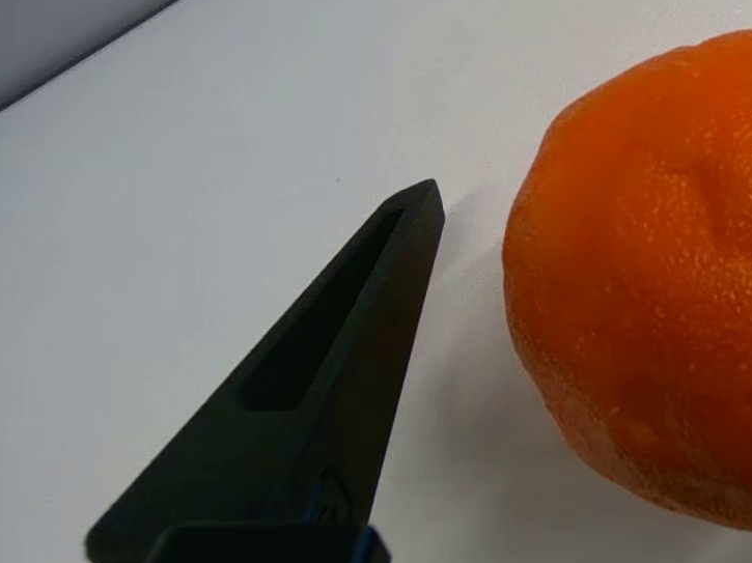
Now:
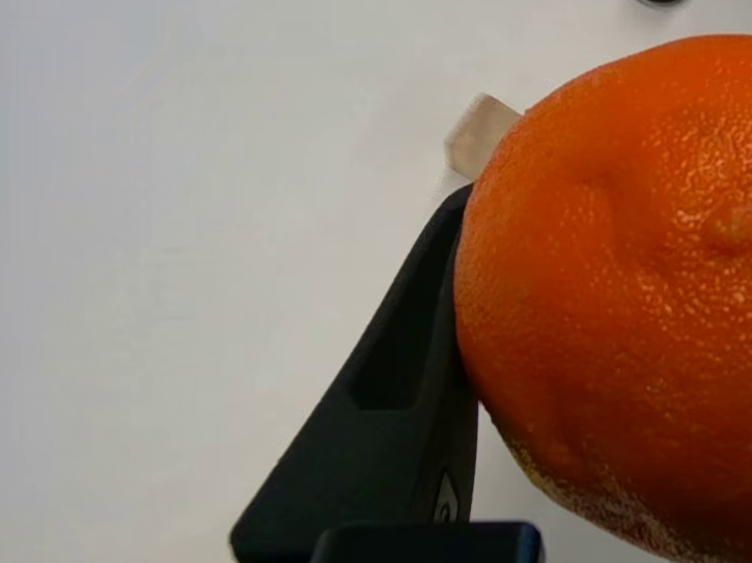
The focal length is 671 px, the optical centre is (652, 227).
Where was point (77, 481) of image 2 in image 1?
out of view
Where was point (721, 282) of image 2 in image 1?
moved
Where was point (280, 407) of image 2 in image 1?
out of view
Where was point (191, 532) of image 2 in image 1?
out of view
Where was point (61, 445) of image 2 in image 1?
out of view
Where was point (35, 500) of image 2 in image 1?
out of view
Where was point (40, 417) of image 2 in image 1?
out of view
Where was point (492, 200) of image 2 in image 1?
on the gripper
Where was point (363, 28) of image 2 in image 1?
out of view
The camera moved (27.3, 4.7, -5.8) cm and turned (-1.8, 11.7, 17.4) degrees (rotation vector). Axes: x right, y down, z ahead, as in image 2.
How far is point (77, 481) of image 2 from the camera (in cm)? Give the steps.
Match in image 1: out of view, so can't triangulate
Depth ≈ 20.8 cm
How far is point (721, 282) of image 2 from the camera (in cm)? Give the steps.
Match in image 1: it moved, so can't triangulate
Depth ≈ 6.7 cm
